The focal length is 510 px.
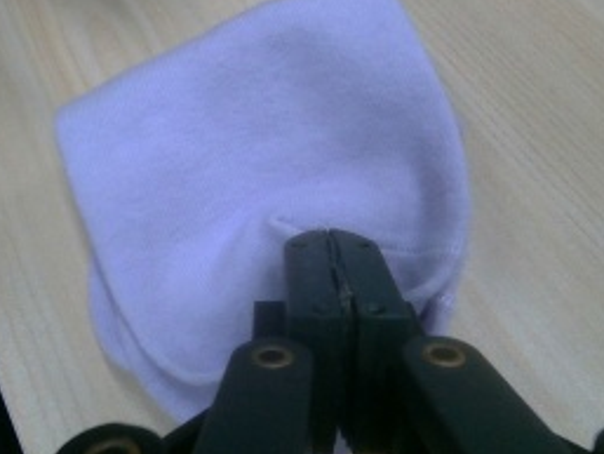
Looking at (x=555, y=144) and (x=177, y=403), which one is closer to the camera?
(x=177, y=403)

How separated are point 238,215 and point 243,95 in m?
0.025

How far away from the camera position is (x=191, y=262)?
0.098 meters

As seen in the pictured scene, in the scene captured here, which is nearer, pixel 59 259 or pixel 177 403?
pixel 177 403

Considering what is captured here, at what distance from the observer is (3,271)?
130mm

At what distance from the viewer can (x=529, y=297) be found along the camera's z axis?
4.85 inches

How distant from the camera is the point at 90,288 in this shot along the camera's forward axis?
12.7 centimetres

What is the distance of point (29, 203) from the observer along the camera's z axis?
138 millimetres

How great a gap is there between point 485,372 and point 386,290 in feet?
0.060

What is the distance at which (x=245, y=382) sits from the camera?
61 mm

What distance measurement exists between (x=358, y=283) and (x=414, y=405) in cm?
2.1

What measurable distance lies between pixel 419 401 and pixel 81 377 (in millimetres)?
90

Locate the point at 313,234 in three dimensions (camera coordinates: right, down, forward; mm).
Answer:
(2, 1, 92)

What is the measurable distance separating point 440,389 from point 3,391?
0.353 ft

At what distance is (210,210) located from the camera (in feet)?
0.331

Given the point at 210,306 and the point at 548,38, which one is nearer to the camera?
the point at 210,306

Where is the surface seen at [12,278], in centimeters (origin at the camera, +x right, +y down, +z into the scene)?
(-7.5, 1.4, 12.9)

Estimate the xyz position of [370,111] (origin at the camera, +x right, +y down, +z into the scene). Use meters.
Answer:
(0.013, -0.022, 0.100)

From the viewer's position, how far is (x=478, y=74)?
148mm

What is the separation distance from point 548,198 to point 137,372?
0.109 meters

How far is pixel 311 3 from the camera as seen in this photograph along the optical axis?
10.3 centimetres

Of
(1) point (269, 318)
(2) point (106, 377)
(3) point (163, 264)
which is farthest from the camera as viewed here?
(2) point (106, 377)

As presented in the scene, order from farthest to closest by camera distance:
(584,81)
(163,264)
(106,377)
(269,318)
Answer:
(584,81) > (106,377) > (163,264) > (269,318)
